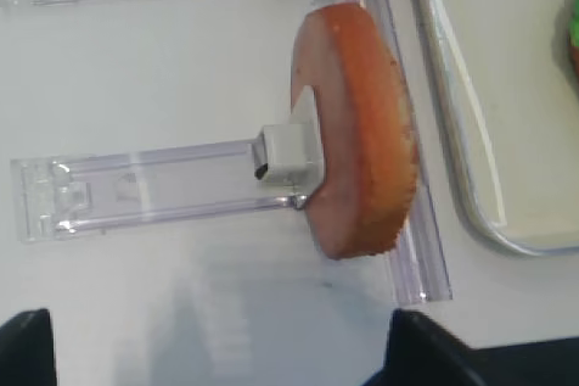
From the wrist camera view, how far is the slice at (x=357, y=212) from the fingertips?
Answer:
0.087 m
